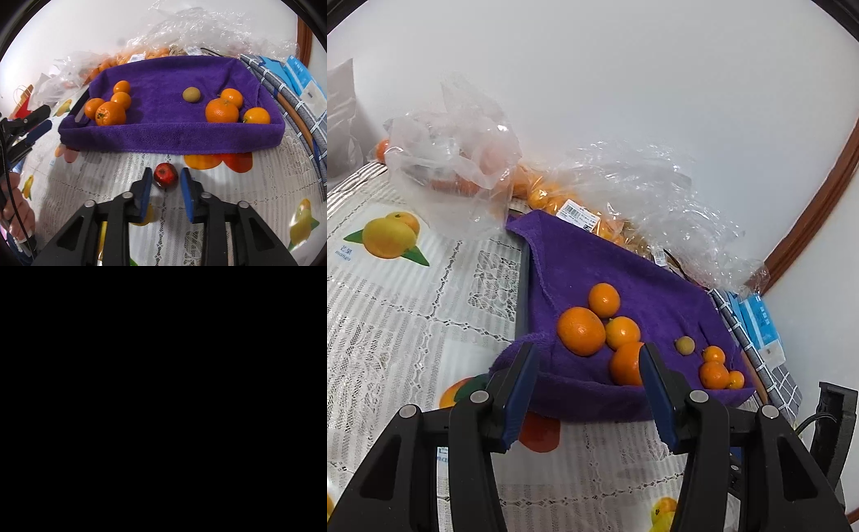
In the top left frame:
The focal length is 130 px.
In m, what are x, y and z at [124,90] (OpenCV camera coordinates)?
(-0.072, -0.084, 0.199)

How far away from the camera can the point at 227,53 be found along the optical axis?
0.774 feet

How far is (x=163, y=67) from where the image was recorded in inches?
9.75

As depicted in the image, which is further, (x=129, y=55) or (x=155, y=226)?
(x=129, y=55)

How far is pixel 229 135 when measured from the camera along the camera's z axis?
0.112m

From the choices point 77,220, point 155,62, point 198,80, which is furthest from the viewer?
point 155,62

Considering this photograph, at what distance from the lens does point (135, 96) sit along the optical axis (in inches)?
8.28

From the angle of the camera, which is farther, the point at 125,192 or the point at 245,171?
the point at 245,171

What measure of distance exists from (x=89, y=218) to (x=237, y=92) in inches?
7.79

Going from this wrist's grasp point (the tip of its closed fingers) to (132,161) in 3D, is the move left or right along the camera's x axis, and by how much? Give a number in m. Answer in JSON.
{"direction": "left", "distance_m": 0.040}

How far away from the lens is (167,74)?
0.245 m

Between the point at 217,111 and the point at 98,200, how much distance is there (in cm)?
16.8

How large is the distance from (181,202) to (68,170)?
6.72 inches

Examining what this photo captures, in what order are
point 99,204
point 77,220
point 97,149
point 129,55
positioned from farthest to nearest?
point 129,55 > point 97,149 > point 99,204 > point 77,220

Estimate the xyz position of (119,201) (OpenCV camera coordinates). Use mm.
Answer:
(-30, 39, 69)

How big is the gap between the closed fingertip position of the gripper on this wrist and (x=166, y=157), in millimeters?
19

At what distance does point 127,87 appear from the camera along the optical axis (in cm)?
20.4

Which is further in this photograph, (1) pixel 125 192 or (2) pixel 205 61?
(2) pixel 205 61

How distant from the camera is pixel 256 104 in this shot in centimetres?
13.8

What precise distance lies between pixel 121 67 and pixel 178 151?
25.1 centimetres

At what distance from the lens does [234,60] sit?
0.201 meters

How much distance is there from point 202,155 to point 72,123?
0.673 ft

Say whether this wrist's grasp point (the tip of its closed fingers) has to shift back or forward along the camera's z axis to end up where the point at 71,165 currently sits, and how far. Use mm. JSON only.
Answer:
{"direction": "forward", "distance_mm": 23}

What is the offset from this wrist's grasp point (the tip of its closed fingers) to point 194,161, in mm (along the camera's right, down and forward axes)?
(29, -13, 3)

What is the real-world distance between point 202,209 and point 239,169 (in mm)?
76

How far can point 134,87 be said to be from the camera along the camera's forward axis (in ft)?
0.765

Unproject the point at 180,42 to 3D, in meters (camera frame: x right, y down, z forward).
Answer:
(0.041, -0.271, 0.275)
